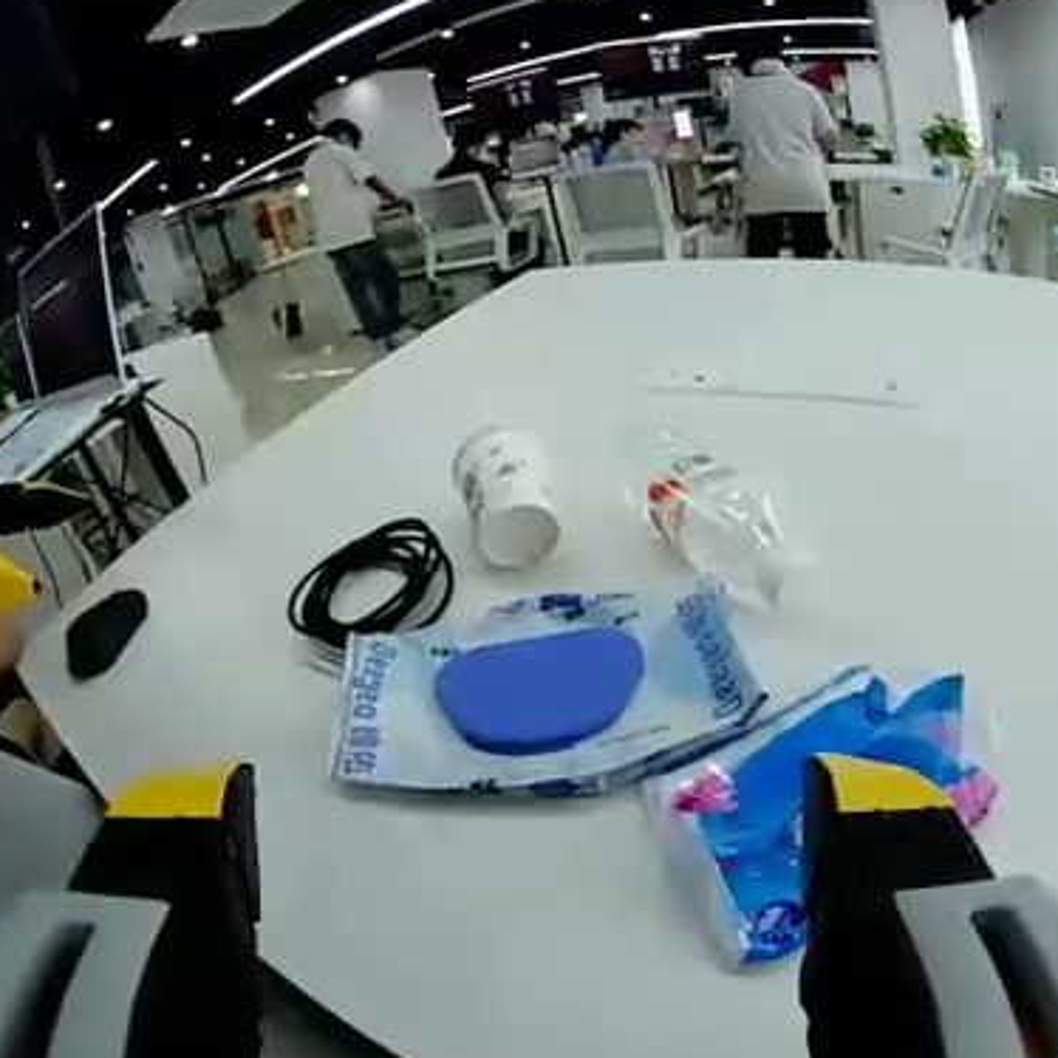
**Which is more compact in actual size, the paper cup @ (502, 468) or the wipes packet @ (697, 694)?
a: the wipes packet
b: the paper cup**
b

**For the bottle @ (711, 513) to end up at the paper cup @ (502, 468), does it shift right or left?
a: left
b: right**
a

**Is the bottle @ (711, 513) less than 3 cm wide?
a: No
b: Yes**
a

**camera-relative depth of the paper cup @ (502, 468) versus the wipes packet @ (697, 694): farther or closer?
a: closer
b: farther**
b

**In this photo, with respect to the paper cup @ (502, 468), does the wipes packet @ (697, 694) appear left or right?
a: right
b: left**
a

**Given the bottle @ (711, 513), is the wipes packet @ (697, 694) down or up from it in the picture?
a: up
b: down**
b

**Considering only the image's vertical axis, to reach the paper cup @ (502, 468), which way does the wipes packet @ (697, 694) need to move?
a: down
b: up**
b

